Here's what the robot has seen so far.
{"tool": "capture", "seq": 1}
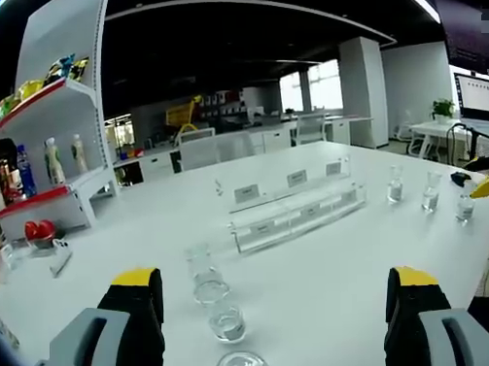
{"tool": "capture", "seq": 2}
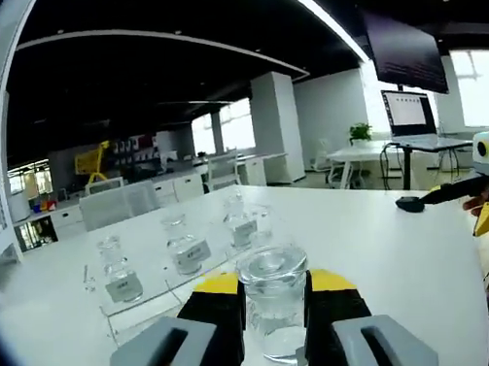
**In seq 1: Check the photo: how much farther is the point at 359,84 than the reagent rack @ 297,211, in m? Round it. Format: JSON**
{"result_m": 3.1}

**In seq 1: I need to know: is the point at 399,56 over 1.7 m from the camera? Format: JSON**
{"result": true}

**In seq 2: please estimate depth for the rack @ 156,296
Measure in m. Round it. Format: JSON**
{"result_m": 0.2}

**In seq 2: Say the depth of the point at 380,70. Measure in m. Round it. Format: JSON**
{"result_m": 0.6}

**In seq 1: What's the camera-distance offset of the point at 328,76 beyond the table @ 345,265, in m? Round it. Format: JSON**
{"result_m": 4.3}

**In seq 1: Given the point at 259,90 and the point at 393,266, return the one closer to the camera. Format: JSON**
{"result": "point at 393,266"}

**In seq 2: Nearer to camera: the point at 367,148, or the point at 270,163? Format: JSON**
{"result": "point at 367,148"}

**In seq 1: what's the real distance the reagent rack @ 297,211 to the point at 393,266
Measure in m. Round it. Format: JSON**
{"result_m": 0.2}

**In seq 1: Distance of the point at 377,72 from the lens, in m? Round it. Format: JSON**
{"result_m": 3.3}

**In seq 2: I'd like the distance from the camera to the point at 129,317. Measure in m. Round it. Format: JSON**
{"result_m": 0.2}

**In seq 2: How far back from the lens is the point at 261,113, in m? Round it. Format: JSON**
{"result_m": 4.5}

